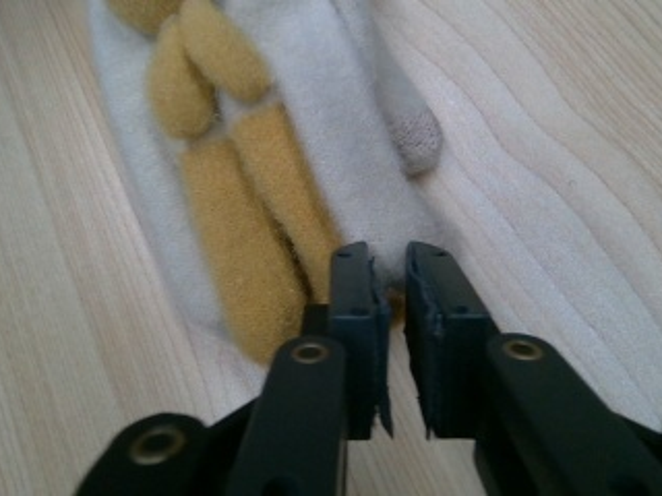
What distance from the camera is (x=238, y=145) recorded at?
13.6 cm

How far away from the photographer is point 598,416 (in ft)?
0.18

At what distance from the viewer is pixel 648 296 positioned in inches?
5.08

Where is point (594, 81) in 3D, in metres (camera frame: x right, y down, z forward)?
(0.089, -0.056, 0.147)

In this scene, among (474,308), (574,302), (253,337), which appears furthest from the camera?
(574,302)

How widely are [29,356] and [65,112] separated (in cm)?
8.6

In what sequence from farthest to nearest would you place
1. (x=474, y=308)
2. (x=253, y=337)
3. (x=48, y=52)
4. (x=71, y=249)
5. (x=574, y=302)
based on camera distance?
1. (x=48, y=52)
2. (x=71, y=249)
3. (x=574, y=302)
4. (x=253, y=337)
5. (x=474, y=308)

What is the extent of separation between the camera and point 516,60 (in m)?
0.15

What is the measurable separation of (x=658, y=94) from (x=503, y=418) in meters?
0.14

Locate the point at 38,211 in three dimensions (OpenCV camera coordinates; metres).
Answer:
(-0.100, -0.012, 0.156)

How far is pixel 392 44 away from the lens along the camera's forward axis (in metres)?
0.16

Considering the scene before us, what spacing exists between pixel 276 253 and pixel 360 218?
0.02 meters

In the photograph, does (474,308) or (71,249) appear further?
(71,249)

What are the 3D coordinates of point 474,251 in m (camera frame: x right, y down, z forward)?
(0.045, 0.001, 0.137)

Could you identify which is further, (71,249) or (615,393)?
(71,249)

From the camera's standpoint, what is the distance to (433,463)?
4.87 inches

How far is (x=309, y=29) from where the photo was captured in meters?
0.13

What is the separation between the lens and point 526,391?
0.06 metres

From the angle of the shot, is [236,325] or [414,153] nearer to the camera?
[236,325]

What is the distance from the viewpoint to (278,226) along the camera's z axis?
12.4cm

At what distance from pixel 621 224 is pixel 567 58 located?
0.06m

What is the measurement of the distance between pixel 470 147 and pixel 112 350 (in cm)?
13.1

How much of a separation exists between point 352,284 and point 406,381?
0.05 m
